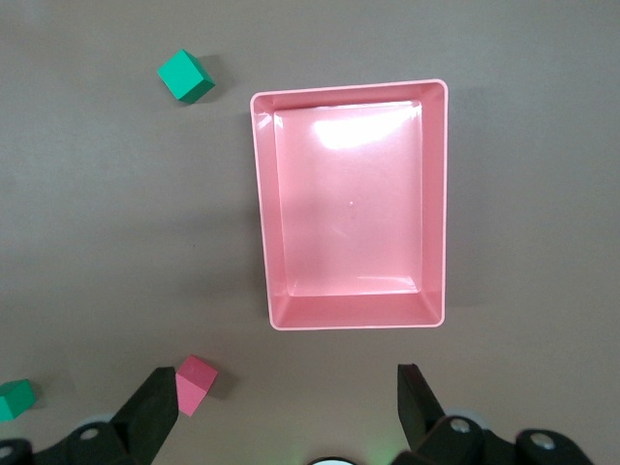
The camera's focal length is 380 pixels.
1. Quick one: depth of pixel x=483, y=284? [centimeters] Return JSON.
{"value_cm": 59.6}
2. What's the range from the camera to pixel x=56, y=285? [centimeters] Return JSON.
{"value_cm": 66.0}
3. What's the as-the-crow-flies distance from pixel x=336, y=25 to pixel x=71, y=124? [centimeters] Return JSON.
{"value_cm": 44.0}
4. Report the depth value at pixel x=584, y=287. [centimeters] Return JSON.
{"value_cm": 58.4}
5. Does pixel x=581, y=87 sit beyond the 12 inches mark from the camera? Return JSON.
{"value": true}
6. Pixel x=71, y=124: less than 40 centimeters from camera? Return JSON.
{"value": false}
